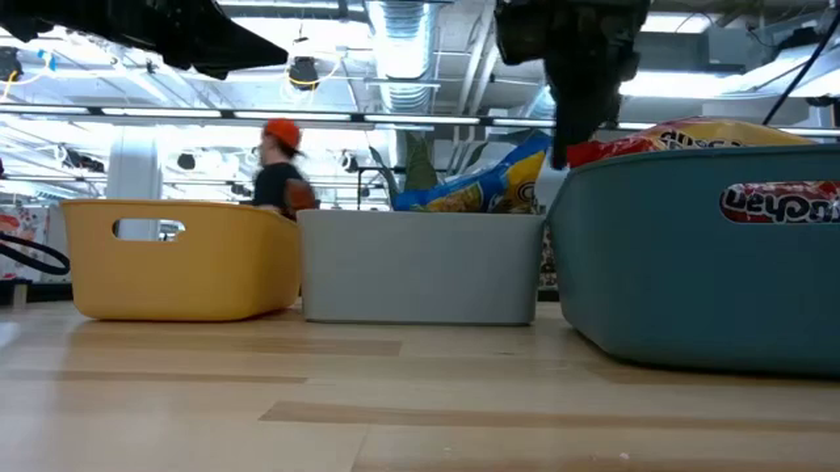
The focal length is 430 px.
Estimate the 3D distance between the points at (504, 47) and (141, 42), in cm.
27.2
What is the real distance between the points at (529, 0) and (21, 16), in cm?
40.0
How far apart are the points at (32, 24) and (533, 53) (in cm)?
42.0
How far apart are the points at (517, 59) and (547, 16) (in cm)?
10.7
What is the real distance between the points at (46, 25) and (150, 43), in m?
0.20
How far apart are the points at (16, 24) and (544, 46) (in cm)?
42.5
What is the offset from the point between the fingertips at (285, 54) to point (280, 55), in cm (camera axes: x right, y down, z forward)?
-0.3, 0.3, -0.5
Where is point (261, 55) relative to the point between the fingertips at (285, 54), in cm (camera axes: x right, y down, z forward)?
-1.7, 0.6, -1.1
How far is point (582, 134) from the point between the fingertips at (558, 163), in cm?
2.8
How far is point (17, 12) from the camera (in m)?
0.34
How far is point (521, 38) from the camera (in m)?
0.35
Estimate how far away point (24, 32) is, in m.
0.35
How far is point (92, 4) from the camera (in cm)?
33.1
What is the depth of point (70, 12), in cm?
33.4
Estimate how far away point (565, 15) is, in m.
0.32
